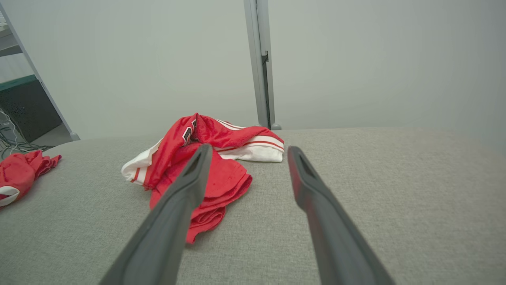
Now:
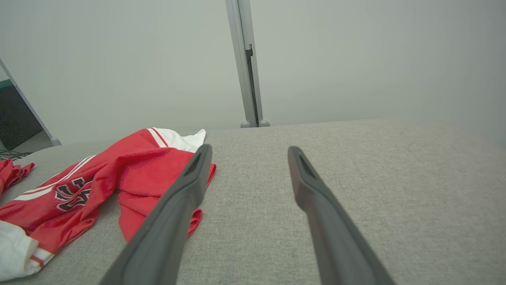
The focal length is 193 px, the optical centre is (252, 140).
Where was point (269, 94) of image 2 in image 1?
[282, 98]
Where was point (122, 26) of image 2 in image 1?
[145, 29]
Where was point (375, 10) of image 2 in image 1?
[390, 21]
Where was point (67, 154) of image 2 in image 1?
[91, 148]
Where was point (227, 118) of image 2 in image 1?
[240, 120]
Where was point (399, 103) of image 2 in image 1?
[411, 112]
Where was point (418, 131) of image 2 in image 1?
[430, 140]
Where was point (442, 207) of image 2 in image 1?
[450, 212]
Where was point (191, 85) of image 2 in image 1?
[207, 87]
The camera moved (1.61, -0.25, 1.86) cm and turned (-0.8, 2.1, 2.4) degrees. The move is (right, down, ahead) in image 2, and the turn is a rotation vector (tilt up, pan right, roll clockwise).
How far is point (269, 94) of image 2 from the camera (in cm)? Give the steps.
In image 1: (282, 98)
Lens distortion: small
Corrected for the turn = (282, 98) rotated by (0.8, -2.1, -2.4) degrees = (273, 94)
Shift in x = 273 - 269 = 4 px, too small to triangulate
Estimated depth ≈ 65.1 cm
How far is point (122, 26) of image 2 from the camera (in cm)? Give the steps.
In image 1: (145, 29)
Lens distortion: small
Corrected for the turn = (145, 29) rotated by (0.8, -2.1, -2.4) degrees = (130, 28)
Shift in x = 130 - 122 = 8 px, too small to triangulate
Estimated depth ≈ 59.5 cm
